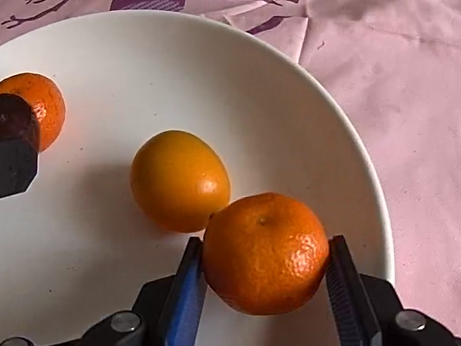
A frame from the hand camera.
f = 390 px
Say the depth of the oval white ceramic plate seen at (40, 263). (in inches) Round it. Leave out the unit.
6
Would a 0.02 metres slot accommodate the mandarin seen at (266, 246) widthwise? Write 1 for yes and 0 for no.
0
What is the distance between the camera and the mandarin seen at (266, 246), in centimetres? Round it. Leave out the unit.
10
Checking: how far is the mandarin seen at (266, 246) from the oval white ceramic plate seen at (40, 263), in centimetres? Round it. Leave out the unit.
11
